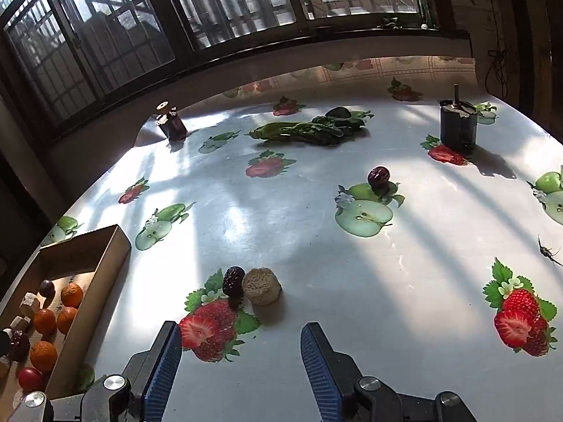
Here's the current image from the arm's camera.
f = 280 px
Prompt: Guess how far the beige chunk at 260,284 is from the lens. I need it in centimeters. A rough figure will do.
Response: 23 centimeters

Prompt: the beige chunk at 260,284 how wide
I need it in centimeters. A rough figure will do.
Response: 3 centimeters

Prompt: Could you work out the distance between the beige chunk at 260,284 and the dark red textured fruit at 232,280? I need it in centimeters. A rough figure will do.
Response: 3 centimeters

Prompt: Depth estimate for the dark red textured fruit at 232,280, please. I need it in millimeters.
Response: 244 millimeters

